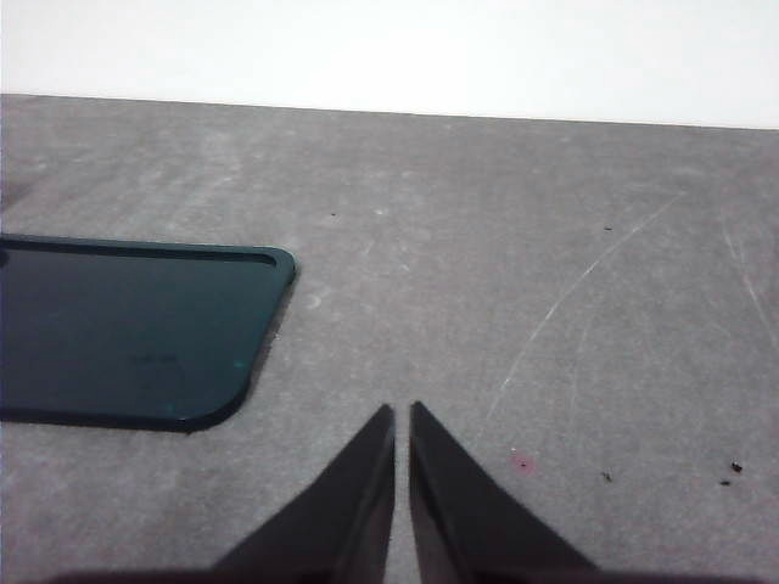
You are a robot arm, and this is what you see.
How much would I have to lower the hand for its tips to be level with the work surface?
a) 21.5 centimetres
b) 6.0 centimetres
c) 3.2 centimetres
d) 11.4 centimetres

d

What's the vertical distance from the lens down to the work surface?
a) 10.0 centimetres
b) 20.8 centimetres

b

